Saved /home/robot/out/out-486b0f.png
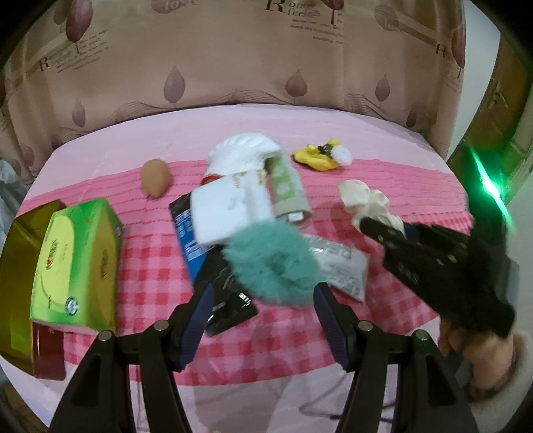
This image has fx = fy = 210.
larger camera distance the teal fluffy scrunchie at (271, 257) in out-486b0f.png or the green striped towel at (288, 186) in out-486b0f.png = The green striped towel
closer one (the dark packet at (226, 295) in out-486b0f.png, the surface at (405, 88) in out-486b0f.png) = The dark packet at (226, 295) in out-486b0f.png
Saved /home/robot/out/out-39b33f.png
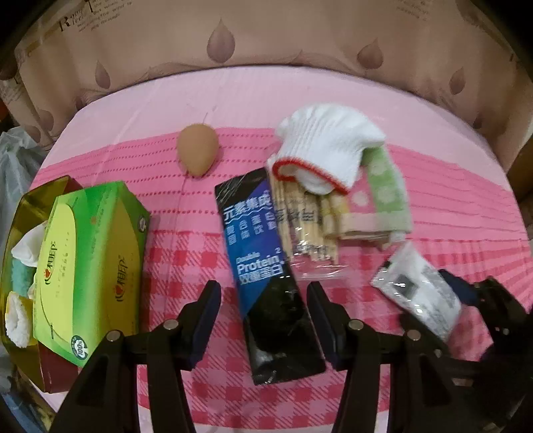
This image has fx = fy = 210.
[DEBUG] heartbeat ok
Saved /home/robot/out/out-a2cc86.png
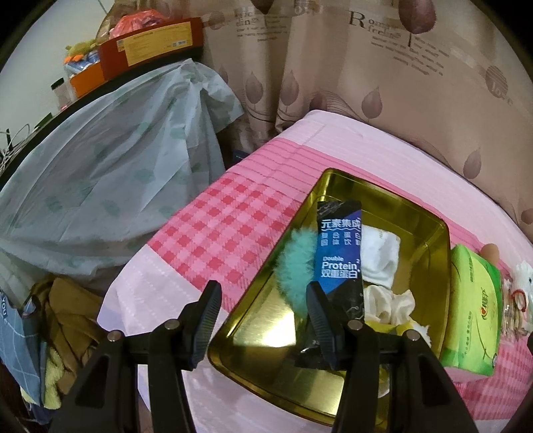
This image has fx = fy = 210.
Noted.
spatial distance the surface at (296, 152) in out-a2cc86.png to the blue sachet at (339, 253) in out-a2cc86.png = 22.5 cm
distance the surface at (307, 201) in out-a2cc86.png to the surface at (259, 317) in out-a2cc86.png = 12.0 cm
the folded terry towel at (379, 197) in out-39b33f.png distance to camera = 13.3 cm
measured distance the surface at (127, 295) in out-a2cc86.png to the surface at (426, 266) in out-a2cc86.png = 35.7 cm
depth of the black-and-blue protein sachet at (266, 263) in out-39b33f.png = 13.3 cm
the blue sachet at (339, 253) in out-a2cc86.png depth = 16.5 cm
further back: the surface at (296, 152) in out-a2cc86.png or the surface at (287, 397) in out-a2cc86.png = The surface at (296, 152) in out-a2cc86.png
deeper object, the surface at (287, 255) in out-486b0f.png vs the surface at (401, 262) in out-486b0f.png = The surface at (287, 255) in out-486b0f.png
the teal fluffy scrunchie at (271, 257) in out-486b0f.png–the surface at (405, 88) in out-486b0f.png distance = 62.0 cm
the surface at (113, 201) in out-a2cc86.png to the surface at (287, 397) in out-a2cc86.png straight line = 63.3 cm
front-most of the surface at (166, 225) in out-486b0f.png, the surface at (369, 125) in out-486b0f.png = The surface at (166, 225) in out-486b0f.png
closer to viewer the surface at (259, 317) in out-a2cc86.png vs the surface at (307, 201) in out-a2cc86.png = The surface at (259, 317) in out-a2cc86.png
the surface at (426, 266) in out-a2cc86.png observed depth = 19.0 cm
